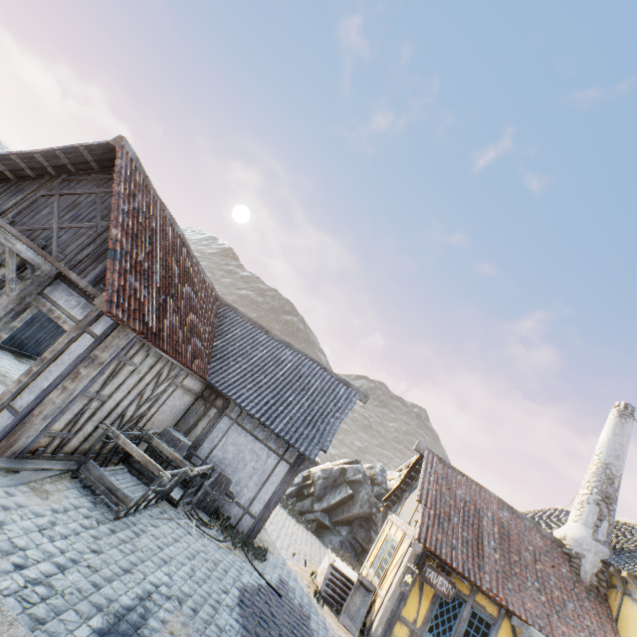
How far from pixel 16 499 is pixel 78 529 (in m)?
1.02

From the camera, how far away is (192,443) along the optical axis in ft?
34.3

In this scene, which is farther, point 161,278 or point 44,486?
point 161,278

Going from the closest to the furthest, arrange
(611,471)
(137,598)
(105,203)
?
1. (137,598)
2. (105,203)
3. (611,471)

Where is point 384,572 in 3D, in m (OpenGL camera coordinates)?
(2.16, -8.31, -10.41)

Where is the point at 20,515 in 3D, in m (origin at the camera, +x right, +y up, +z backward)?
(-4.37, -2.88, -4.66)

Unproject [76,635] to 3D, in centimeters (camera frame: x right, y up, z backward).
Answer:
(-277, -363, -364)

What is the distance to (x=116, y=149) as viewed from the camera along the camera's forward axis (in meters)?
6.97

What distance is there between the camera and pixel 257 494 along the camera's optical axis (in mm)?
9852

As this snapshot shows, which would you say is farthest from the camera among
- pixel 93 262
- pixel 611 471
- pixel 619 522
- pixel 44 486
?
pixel 619 522

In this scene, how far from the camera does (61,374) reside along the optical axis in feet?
19.4

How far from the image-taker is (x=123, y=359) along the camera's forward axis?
6617 millimetres

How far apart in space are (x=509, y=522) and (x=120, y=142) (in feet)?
53.7

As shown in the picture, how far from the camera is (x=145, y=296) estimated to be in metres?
6.88

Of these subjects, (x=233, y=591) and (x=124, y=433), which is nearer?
(x=233, y=591)

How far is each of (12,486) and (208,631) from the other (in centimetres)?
390

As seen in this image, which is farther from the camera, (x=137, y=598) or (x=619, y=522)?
(x=619, y=522)

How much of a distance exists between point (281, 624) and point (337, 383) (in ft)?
23.7

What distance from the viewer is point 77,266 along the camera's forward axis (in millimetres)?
6570

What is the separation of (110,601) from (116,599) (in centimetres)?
11

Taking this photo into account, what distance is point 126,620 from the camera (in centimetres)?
427

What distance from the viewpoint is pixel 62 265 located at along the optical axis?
6520mm

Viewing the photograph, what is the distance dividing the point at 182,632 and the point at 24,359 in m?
10.4
